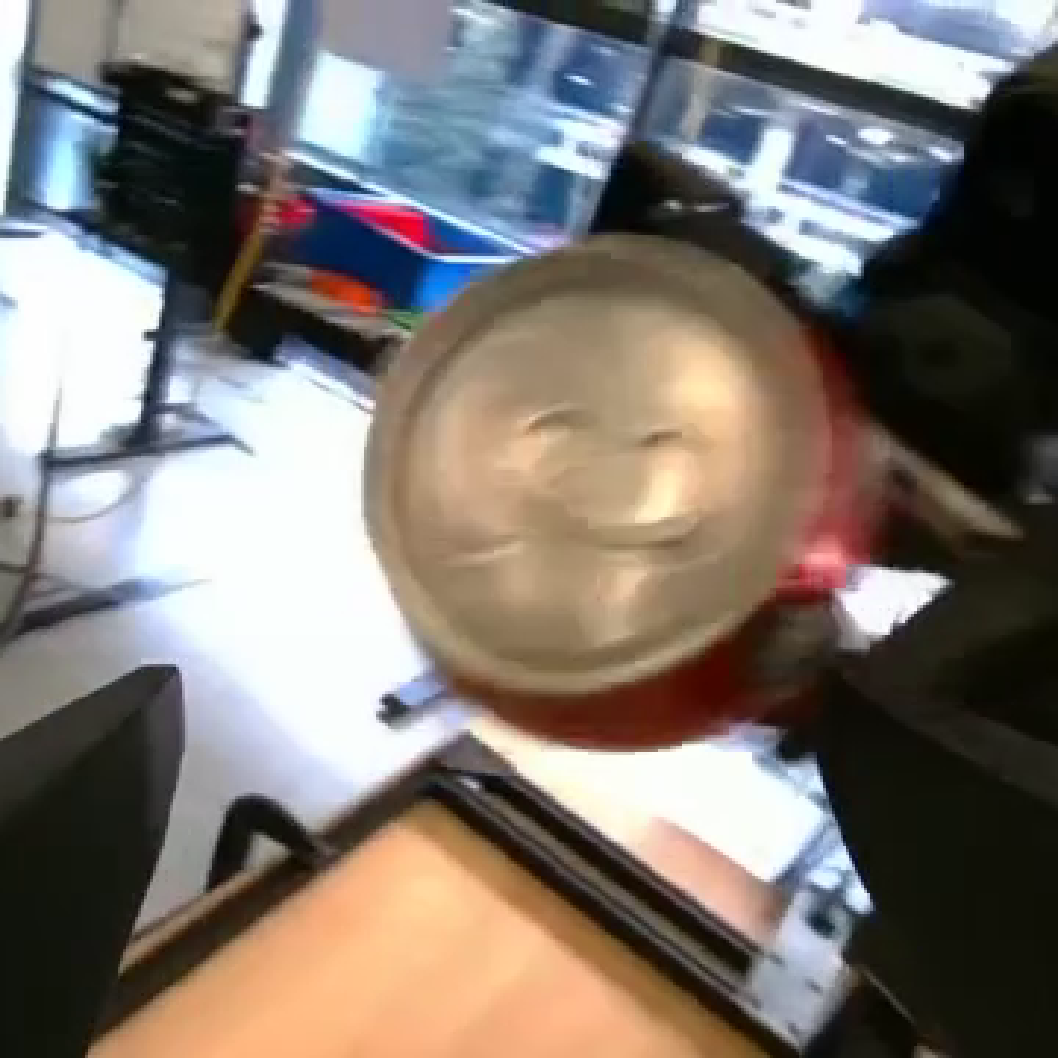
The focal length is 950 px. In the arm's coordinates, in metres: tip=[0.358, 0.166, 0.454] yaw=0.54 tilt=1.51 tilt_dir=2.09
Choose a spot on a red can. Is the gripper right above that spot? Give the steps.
Red can: at (618, 483)
Where the gripper would land: below the image
Error right in the image ≈ 0.010 m
Error up in the image ≈ 0.020 m
Image right, in the arm's axes = (cos(yaw), sin(yaw)) = (cos(0.54), sin(0.54)) = (0.858, 0.514)
Image up, in the arm's axes = (-sin(yaw), cos(yaw)) = (-0.514, 0.858)
Move = error right × image right + error up × image up = 0.010 × (0.858, 0.514) + 0.020 × (-0.514, 0.858) = (-0.002, 0.022) m
Goal = tip + move = (0.358, 0.166) + (-0.002, 0.022) = (0.356, 0.188) m
Distance to move = √((-0.002)² + 0.022²) = 0.022 m
Lined up (within 0.02 m)? 0.022 ≥ 0.02, so no
